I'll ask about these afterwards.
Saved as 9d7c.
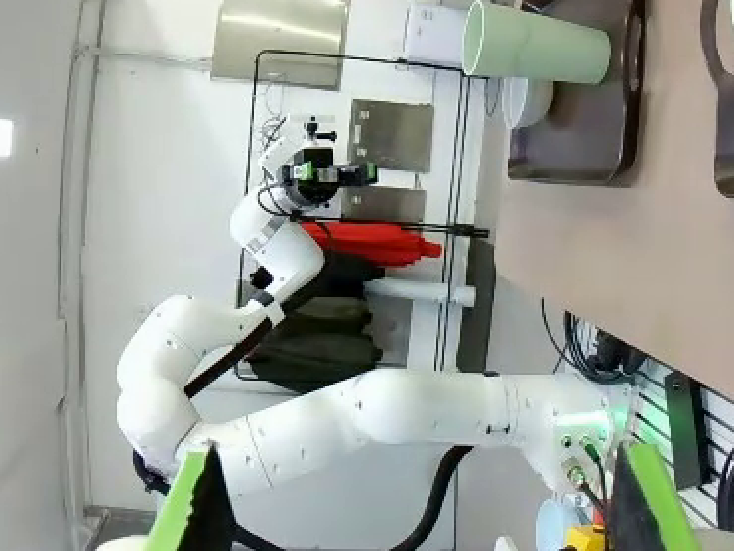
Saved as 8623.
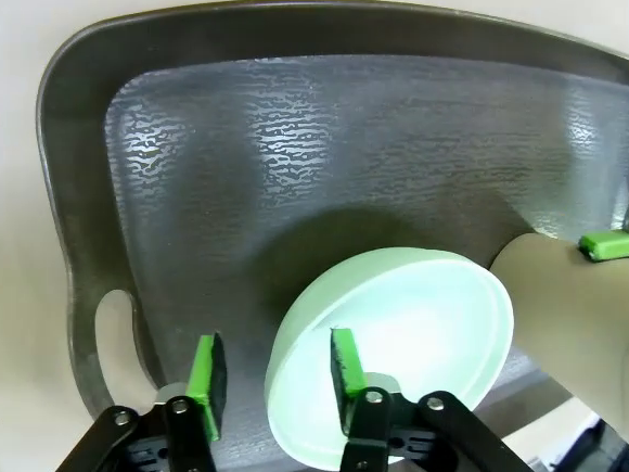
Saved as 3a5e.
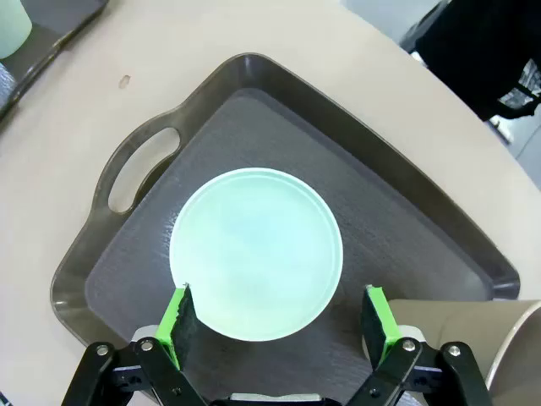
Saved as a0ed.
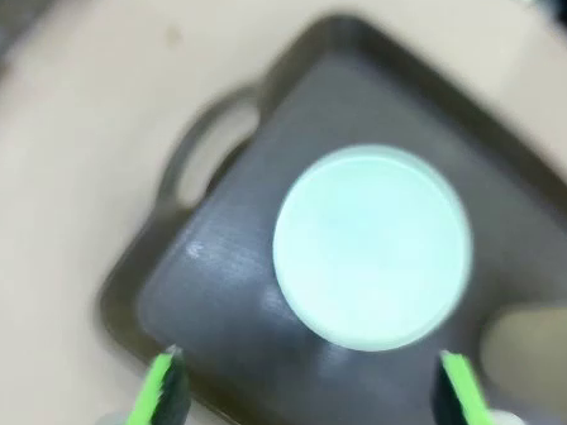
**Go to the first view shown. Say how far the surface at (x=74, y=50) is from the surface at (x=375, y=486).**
About 3.17 m

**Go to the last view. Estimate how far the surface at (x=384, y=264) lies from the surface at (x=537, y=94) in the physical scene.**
About 0.22 m

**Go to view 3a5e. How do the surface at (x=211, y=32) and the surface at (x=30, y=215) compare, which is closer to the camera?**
The surface at (x=30, y=215)

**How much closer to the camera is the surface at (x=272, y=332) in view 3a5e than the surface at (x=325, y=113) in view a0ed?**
0.13 m

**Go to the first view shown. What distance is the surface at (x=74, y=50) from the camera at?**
About 3.73 m

